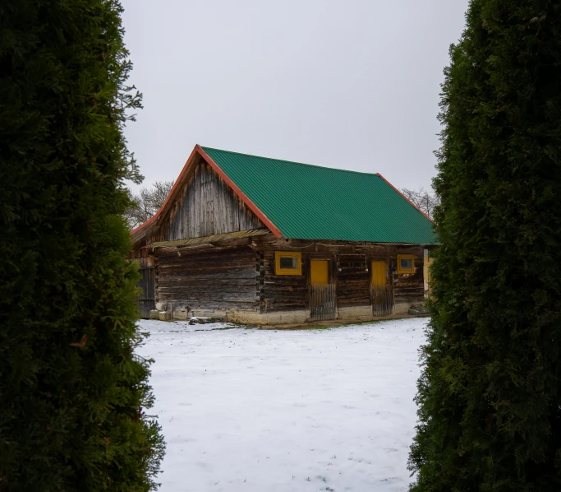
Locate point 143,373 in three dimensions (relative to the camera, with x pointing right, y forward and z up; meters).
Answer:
(-0.82, 2.93, -0.77)

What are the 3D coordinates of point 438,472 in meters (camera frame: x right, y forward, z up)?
(1.17, 3.63, -1.69)

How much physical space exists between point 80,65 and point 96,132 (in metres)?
0.38

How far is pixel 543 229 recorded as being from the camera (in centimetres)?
303

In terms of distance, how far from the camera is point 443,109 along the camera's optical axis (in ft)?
13.1

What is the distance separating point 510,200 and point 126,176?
2406 millimetres

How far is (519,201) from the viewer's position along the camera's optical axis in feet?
10.2

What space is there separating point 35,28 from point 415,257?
74.2 ft

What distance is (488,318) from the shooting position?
10.5 feet

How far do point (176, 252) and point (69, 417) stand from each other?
2029 centimetres

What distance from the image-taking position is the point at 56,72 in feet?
8.14

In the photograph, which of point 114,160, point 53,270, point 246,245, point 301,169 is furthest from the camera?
point 301,169

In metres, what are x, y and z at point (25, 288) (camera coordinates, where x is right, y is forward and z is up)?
(-1.20, 2.29, -0.20)

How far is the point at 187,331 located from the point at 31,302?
1510 cm

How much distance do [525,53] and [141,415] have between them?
3.36 meters

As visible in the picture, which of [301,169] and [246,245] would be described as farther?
[301,169]

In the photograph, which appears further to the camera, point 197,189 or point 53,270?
point 197,189

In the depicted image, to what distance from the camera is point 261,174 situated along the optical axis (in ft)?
70.6

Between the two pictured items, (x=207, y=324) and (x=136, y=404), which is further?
(x=207, y=324)

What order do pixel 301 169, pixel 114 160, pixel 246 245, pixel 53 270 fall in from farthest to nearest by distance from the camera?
pixel 301 169
pixel 246 245
pixel 114 160
pixel 53 270

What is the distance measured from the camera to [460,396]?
11.2 ft

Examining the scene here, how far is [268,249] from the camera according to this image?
1838 centimetres

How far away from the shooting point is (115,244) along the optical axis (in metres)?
2.76
